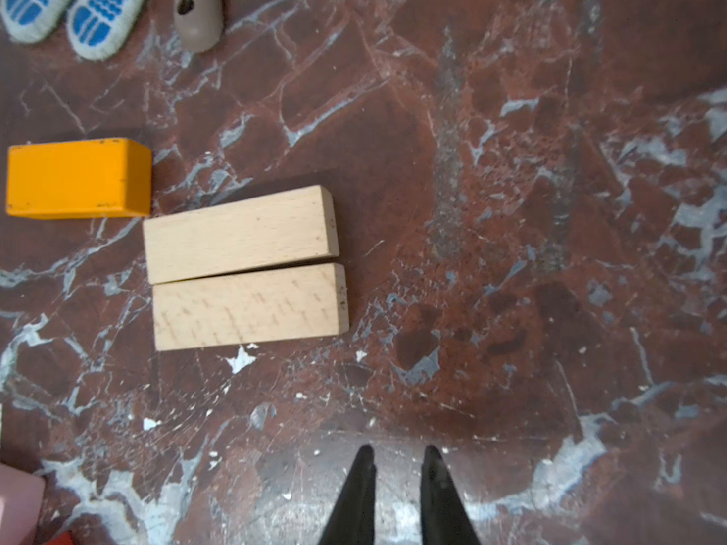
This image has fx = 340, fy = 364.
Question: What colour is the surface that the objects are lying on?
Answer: It is reddish-brown with pale grey and white veins.

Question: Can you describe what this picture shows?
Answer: Two plain wooden blocks lie side by side next to an orange block on a reddish-brown, marble-patterned surface, with a few other objects partly visible at the left edges and dark gripper tips at the bottom.

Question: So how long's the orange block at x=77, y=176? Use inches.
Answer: 2.4 inches

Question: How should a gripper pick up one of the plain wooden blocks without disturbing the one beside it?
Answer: Grip it by its two short ends, since its long side is almost against the other block, and lift it straight up.

